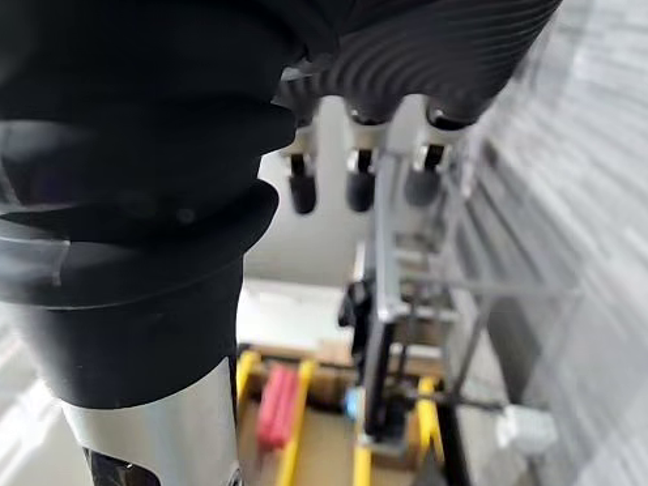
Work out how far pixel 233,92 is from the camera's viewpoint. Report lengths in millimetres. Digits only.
60
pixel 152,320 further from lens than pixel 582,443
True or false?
False.
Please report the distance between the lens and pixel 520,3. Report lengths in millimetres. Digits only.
78
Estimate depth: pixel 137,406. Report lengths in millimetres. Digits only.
81
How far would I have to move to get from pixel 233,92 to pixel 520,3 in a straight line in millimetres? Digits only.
60
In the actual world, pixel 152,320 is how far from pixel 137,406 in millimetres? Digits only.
23
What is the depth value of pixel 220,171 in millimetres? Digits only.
62
